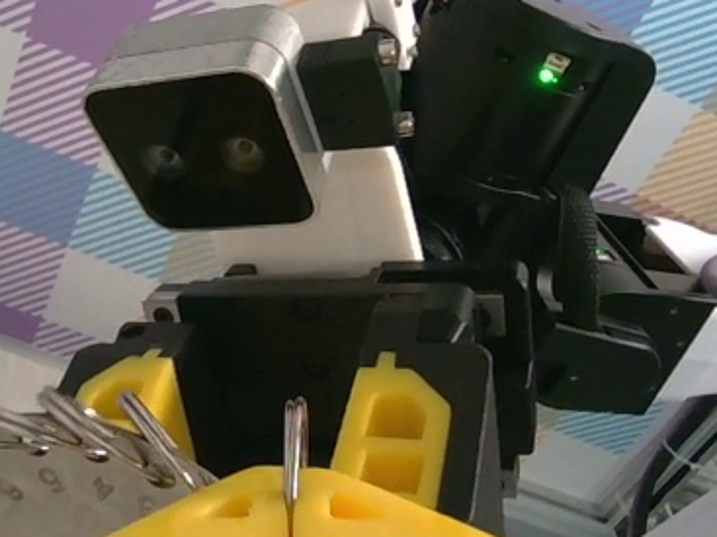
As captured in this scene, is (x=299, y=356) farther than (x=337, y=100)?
Yes

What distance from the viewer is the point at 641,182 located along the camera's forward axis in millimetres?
691

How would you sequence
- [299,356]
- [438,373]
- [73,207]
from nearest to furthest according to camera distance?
[438,373], [299,356], [73,207]

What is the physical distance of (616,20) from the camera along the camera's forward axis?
0.611m

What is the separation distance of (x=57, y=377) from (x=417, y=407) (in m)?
0.589

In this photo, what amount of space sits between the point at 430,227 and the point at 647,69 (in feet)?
0.260

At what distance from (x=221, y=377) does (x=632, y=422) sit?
0.731m

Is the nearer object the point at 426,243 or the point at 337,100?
the point at 337,100

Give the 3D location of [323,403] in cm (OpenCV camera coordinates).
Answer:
(-0.9, 3.2, 18.4)

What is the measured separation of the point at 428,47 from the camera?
227 millimetres

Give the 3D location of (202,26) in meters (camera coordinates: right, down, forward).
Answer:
(-0.031, -0.049, 0.149)

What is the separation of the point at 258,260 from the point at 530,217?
9.1 cm

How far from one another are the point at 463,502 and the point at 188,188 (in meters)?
0.085

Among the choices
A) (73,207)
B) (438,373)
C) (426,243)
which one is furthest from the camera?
(73,207)

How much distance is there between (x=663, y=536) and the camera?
477 mm

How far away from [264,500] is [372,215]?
116 mm

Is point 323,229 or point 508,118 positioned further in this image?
point 508,118

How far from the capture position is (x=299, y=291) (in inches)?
6.93

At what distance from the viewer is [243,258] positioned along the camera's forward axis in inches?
8.09

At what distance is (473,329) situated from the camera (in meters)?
0.161

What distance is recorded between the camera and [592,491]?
881mm

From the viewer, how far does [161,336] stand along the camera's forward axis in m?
0.173

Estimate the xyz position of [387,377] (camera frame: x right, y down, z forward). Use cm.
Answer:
(0.5, 2.0, 14.8)
